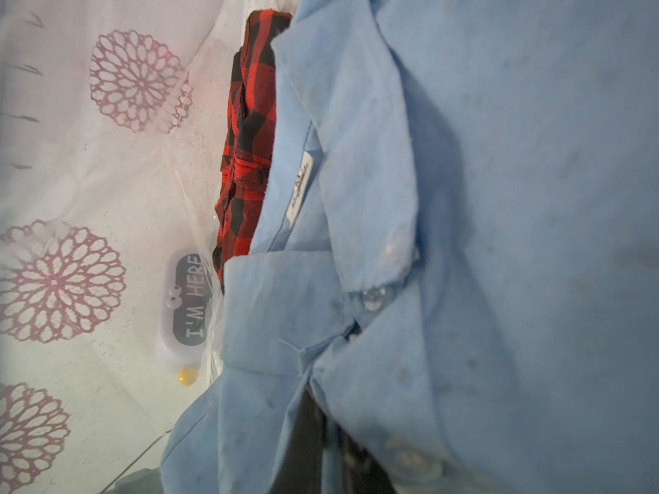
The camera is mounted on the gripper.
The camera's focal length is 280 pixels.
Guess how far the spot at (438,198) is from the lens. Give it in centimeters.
I'd estimate 6.3cm.
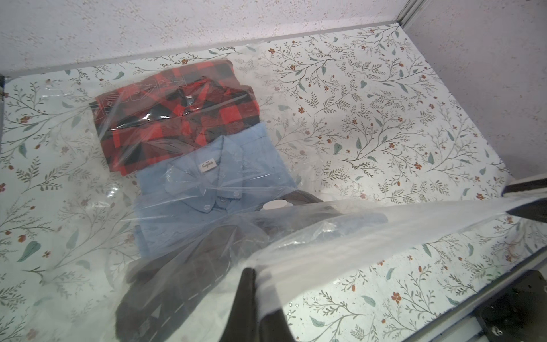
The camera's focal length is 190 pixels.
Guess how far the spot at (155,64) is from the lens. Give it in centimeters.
I'd estimate 46.0cm.
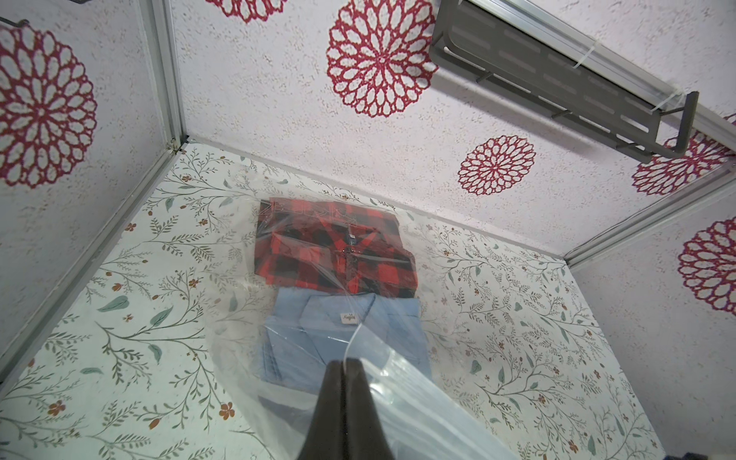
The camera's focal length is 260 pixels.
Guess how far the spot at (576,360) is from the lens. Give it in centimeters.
I'd estimate 56.8cm.
